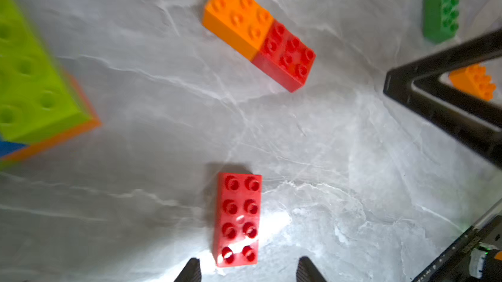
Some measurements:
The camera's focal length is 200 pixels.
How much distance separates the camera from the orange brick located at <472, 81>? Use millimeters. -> 273 mm.
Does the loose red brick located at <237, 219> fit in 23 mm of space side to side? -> No.
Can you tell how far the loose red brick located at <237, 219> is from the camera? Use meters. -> 0.149 m.
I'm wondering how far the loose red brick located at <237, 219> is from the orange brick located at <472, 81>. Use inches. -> 14.4 in.
